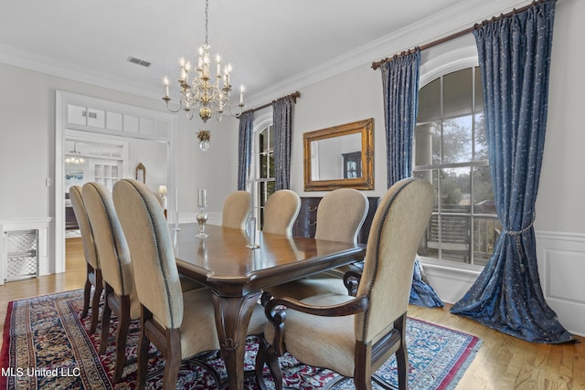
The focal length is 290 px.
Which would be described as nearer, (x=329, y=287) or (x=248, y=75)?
(x=329, y=287)

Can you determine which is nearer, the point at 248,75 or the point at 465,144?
the point at 465,144

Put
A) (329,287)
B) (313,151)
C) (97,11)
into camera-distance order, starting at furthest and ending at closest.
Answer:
(313,151)
(97,11)
(329,287)

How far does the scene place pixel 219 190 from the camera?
576 centimetres

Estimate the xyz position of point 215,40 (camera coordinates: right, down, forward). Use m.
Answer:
(-0.89, -1.78, 3.39)

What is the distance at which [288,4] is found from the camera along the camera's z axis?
9.04ft

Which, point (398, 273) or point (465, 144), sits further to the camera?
point (465, 144)

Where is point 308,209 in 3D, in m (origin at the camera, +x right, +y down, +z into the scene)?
(0.21, 0.19, 3.80)

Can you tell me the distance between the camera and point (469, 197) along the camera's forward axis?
292 cm

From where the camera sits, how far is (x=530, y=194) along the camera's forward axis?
2301mm

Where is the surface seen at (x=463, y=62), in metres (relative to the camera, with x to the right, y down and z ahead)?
(1.70, -1.31, 2.92)

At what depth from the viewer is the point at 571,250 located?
2238mm

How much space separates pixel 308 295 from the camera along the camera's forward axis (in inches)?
68.6

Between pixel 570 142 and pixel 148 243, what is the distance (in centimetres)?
294

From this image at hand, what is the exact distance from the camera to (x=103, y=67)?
4.06 meters

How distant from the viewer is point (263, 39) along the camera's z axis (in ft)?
11.1

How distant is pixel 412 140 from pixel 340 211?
1392mm

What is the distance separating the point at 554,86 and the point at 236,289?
111 inches

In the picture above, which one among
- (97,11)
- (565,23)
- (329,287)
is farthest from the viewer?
(97,11)

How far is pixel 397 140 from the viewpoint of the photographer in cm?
314

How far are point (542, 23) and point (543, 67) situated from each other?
34cm

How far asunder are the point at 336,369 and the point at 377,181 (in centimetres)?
263

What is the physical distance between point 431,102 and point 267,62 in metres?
2.15
